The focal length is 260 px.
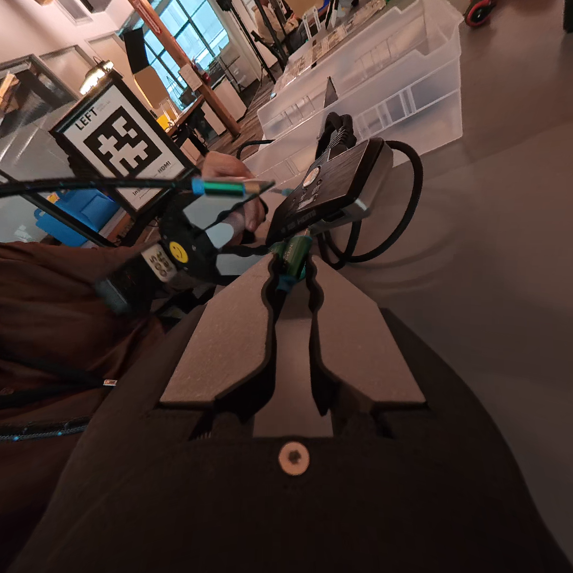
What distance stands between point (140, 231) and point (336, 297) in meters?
1.768

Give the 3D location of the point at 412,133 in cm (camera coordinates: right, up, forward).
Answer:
(13.5, 16.6, 27.1)

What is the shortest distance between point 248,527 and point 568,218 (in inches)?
9.78

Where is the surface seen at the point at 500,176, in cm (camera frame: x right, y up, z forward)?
(18.4, 9.5, 21.6)

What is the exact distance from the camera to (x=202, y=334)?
0.276 ft

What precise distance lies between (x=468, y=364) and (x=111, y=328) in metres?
0.483

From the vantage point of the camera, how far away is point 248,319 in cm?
8.9

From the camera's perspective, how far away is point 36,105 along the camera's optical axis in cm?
360.5

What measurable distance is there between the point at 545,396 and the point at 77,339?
1.685ft

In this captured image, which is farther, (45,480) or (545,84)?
(45,480)

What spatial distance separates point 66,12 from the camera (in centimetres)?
403.9

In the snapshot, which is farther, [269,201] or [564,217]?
[269,201]

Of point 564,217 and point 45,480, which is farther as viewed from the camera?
point 45,480

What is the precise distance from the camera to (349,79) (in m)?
0.392

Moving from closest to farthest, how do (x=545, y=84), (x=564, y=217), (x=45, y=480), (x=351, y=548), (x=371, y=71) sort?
(x=351, y=548) → (x=564, y=217) → (x=545, y=84) → (x=45, y=480) → (x=371, y=71)

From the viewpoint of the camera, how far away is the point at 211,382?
6.9 cm

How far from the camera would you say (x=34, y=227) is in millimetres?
3330

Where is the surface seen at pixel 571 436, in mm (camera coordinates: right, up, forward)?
(133, -69, 119)

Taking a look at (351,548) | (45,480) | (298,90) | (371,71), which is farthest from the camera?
(298,90)

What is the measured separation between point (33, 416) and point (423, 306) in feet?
1.452

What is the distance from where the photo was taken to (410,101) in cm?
24.5

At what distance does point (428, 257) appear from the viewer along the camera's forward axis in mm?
214

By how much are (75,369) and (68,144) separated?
69.9 cm
